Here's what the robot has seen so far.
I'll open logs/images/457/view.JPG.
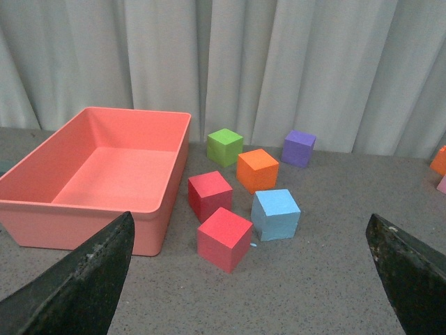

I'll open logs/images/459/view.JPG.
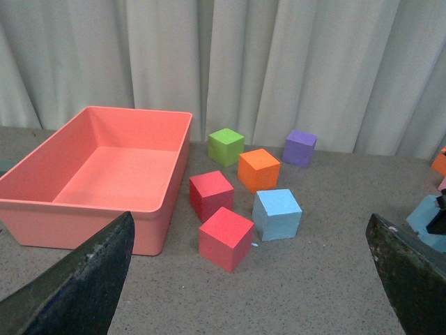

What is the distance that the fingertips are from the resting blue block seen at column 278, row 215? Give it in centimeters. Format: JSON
{"value_cm": 33.9}
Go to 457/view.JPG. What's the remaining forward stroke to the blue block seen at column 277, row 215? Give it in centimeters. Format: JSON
{"value_cm": 26.1}
